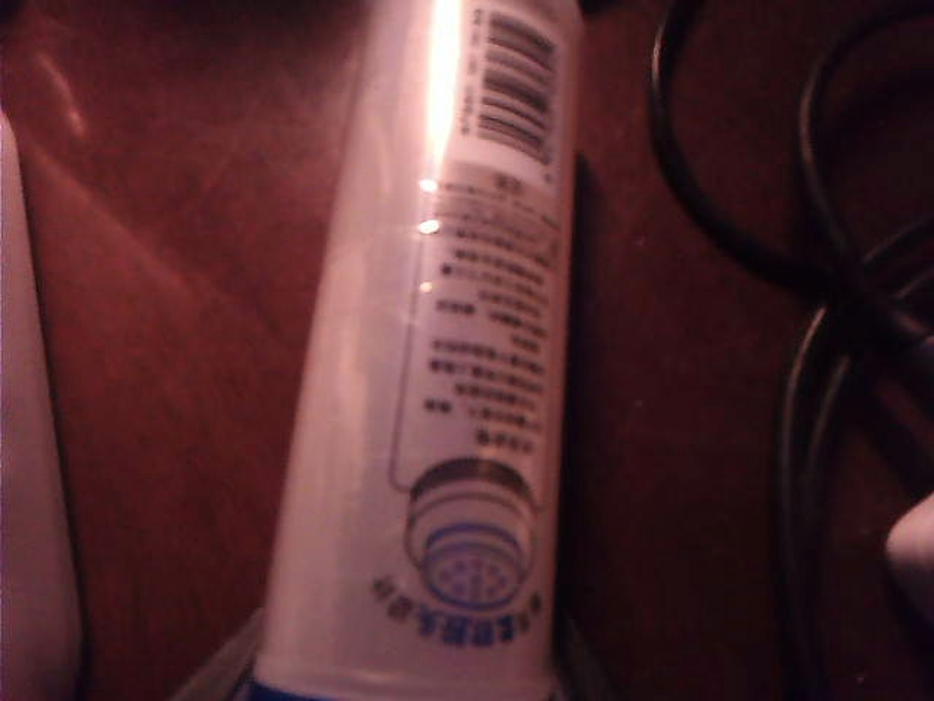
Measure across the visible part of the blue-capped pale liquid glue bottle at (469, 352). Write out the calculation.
Actual span ≈ 3.5 cm
Endpoints: (309, 346), (562, 356)
Apparent span = √((562 - 309)² + (356 - 346)²) = 253 px
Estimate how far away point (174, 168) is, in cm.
13.6
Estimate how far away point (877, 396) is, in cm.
11.3
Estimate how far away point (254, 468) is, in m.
0.116
